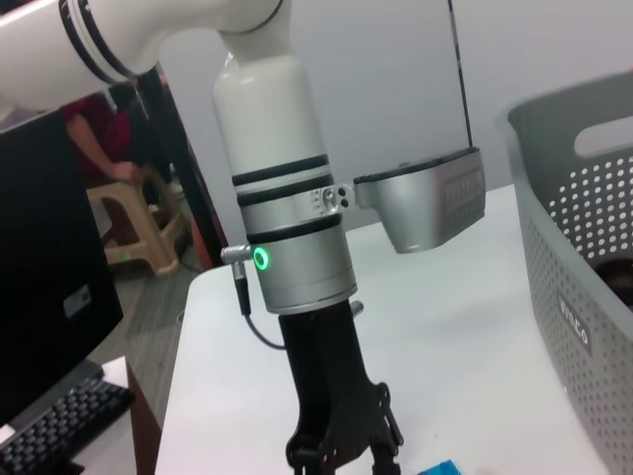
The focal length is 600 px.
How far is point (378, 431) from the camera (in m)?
0.382
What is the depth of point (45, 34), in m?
0.333
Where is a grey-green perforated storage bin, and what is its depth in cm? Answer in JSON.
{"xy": [575, 200], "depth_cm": 52.4}
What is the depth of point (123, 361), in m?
1.071
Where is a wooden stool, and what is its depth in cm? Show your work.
Position in the image: (154, 246)
Opposite edges: (125, 184), (161, 274)
Apparent size = sqrt((161 - 125)**2 + (274 - 184)**2) = 97 px
True size ~ 43.6 cm
Distance from the camera = focal length * true size / apparent size = 600 * 43.6 / 97 = 269.7 cm
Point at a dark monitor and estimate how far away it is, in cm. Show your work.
Position in the image: (60, 307)
Opposite edges: (61, 116), (61, 378)
Apparent size = 378 - 116 = 262 px
True size ~ 38.0 cm
Distance from the camera = focal length * true size / apparent size = 600 * 38.0 / 262 = 87.0 cm
